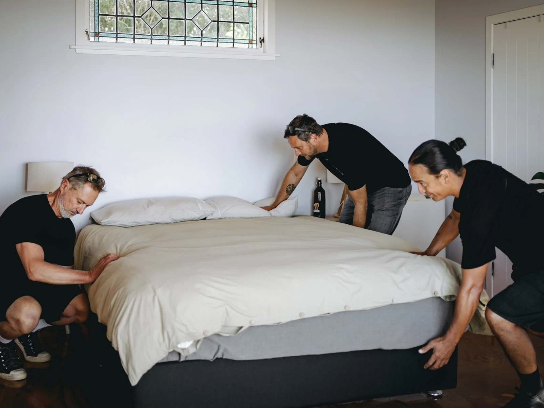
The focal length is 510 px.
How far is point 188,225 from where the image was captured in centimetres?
309

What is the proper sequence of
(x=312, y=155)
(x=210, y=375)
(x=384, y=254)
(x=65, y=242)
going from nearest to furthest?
(x=210, y=375)
(x=384, y=254)
(x=65, y=242)
(x=312, y=155)

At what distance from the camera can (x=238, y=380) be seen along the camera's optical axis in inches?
73.0

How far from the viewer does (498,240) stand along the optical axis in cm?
205

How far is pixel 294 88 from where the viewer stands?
4080mm

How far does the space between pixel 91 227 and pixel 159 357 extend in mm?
1807

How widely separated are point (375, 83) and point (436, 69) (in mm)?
603

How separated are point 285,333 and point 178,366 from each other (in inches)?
15.8

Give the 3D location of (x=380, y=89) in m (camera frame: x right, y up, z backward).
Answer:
(0.93, 0.98, -4.34)

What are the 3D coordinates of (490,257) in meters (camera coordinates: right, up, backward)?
(0.81, -0.20, -1.89)

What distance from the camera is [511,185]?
77.9 inches

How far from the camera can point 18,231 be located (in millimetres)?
2330

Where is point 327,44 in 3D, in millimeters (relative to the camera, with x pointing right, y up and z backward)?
(451, 1305, -4157)

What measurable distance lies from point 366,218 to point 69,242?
1.76 m

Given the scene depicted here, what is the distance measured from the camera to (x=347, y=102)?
4245 mm

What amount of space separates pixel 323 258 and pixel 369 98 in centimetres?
258

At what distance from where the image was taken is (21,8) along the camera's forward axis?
3409mm

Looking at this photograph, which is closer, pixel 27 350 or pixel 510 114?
pixel 27 350

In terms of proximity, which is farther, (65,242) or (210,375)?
(65,242)

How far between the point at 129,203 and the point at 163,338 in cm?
190

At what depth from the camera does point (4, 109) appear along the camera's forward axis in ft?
11.2

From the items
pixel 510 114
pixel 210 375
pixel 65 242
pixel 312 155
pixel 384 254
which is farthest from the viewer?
pixel 510 114
